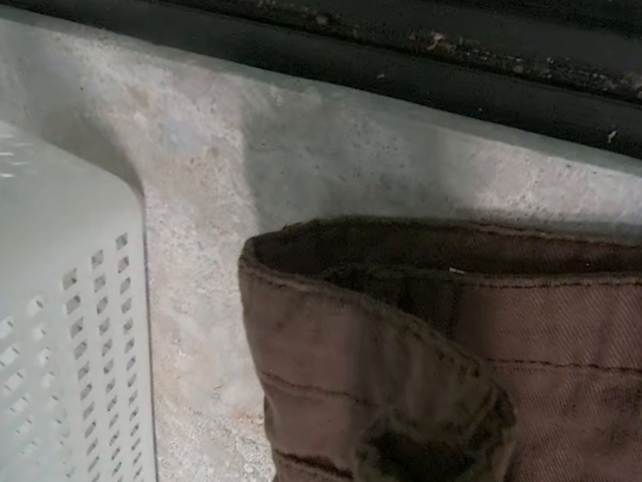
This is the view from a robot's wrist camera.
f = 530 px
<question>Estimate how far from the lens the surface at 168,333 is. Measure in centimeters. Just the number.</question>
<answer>28.9</answer>
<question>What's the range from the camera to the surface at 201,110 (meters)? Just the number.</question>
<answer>0.219</answer>
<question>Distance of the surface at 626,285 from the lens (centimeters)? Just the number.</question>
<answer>13.2</answer>
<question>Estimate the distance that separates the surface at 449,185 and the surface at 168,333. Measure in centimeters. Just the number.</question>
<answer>17.6</answer>
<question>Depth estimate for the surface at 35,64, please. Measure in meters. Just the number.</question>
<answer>0.265</answer>
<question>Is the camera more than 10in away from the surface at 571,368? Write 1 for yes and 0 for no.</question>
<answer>0</answer>
